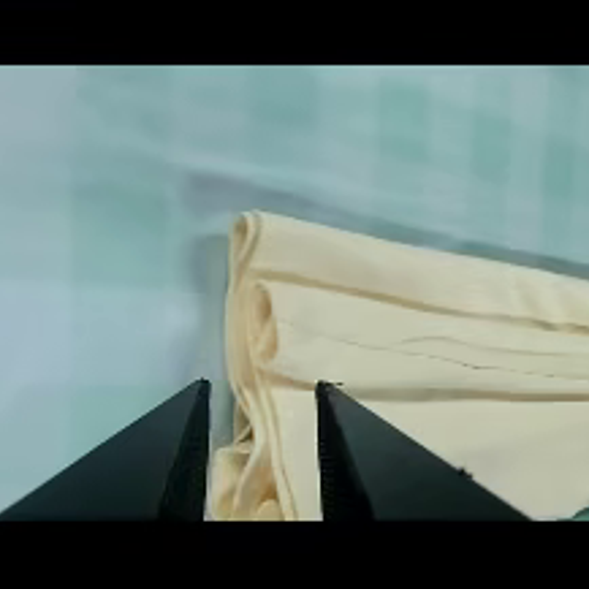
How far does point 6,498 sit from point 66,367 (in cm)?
5.1

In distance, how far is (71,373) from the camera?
0.247 m

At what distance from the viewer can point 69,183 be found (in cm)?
23.8

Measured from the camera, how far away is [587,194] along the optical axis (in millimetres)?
465

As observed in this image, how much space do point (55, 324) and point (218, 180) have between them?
91 millimetres

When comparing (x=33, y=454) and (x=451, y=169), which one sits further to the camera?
(x=451, y=169)

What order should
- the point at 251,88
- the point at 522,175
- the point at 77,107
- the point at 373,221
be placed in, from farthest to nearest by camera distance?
the point at 522,175 → the point at 373,221 → the point at 251,88 → the point at 77,107

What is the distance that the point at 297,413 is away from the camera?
0.300 m

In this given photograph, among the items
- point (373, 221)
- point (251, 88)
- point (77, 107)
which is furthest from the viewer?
point (373, 221)

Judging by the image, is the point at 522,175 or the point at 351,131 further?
the point at 522,175

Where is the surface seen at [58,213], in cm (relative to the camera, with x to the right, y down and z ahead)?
(-8.6, -3.0, 23.6)

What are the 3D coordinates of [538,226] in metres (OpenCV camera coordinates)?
(0.160, -0.044, 0.433)

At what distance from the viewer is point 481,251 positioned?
39.9cm

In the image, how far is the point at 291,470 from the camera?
0.976 ft

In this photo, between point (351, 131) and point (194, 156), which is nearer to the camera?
point (194, 156)

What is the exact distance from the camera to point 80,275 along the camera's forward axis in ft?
0.801

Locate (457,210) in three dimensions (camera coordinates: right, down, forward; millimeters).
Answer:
(94, -49, 381)

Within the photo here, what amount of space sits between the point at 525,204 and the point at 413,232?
0.341 feet

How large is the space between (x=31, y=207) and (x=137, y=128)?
2.04 inches

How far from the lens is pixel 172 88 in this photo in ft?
0.851

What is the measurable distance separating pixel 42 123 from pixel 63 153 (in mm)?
12

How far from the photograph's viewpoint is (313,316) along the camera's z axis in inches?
12.32

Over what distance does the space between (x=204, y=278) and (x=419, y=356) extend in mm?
137
